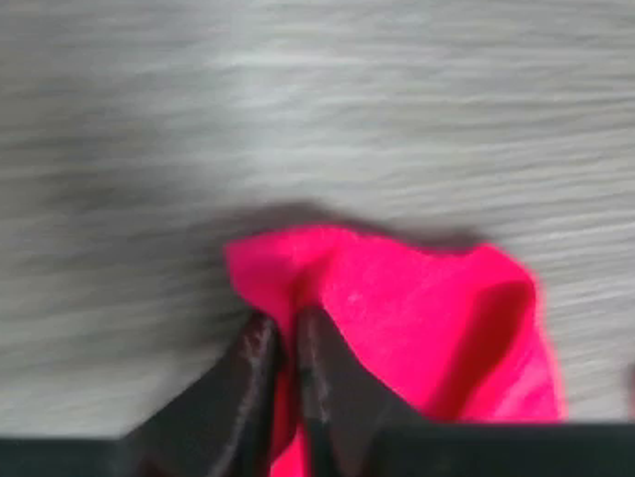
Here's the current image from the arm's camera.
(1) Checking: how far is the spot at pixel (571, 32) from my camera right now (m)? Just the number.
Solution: 0.16
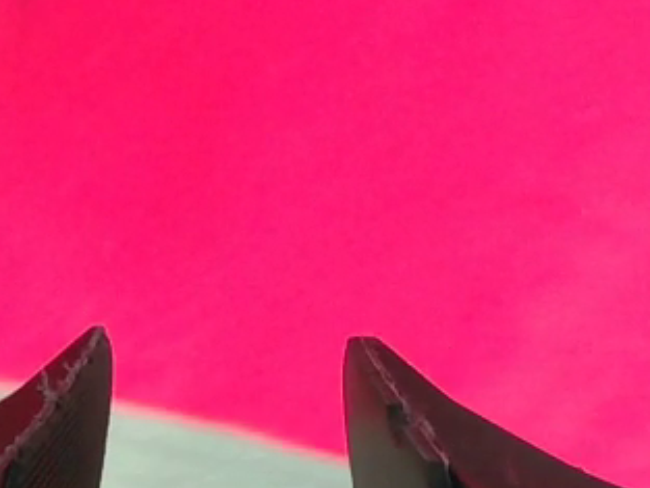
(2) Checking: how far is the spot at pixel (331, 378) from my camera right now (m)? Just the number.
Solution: 0.27
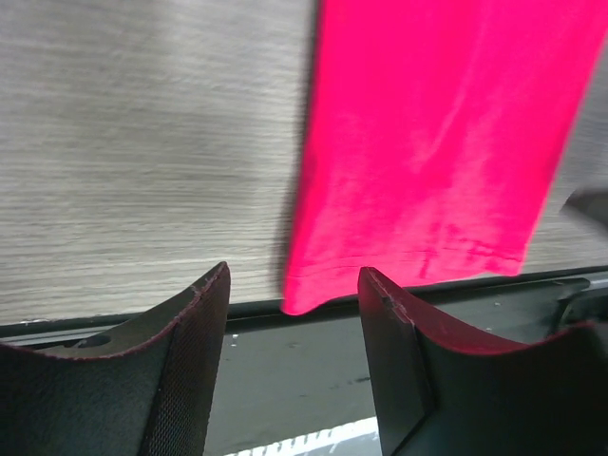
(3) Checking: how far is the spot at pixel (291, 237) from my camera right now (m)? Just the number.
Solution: 0.21
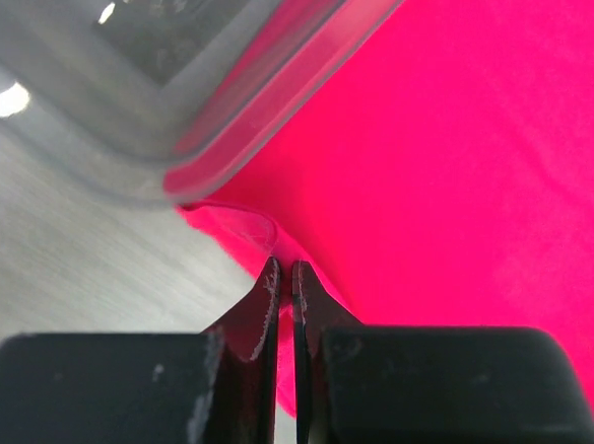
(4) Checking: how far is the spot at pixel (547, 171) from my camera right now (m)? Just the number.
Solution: 0.30
